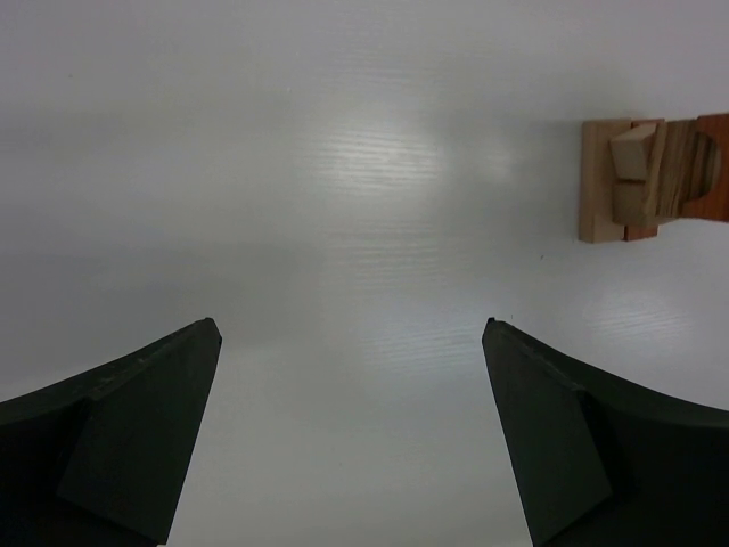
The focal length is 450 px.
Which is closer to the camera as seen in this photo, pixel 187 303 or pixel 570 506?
pixel 570 506

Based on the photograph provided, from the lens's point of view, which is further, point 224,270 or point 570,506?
point 224,270

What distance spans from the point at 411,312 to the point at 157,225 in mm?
179

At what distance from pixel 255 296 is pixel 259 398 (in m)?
0.074

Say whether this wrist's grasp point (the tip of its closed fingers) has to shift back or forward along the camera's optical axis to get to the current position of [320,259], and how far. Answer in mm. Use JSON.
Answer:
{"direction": "forward", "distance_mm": 150}

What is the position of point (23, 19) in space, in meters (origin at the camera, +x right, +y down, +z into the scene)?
(-0.179, -0.132, 0.231)

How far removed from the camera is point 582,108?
1.054 ft

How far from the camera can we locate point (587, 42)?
31.0cm

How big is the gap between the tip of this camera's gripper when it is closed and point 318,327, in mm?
165

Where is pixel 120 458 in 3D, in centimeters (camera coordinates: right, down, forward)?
(-5.2, 3.8, 9.2)

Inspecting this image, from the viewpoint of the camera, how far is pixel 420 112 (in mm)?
293

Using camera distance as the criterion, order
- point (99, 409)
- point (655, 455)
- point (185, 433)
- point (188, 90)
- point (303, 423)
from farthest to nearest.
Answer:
point (303, 423), point (188, 90), point (185, 433), point (99, 409), point (655, 455)

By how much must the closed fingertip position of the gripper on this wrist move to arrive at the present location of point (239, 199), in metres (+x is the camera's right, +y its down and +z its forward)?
(-0.074, -0.065, 0.128)

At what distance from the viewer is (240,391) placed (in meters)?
0.307

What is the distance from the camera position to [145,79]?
0.820 feet

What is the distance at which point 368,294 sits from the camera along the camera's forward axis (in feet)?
1.029

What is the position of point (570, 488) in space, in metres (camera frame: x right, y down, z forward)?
(0.040, 0.043, 0.088)

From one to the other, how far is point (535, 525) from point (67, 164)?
0.928ft

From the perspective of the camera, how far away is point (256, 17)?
0.842 feet

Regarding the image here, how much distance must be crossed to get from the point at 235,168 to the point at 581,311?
0.945ft

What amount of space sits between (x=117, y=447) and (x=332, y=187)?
0.723 feet

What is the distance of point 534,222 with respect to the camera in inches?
13.13

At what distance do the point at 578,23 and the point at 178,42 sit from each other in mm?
262

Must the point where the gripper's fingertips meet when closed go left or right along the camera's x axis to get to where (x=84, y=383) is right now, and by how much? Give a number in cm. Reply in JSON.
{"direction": "left", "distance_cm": 5.2}

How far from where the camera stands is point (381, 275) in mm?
313

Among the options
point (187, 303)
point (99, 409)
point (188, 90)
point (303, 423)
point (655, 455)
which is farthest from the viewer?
point (303, 423)

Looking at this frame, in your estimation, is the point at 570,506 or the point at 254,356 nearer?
the point at 570,506
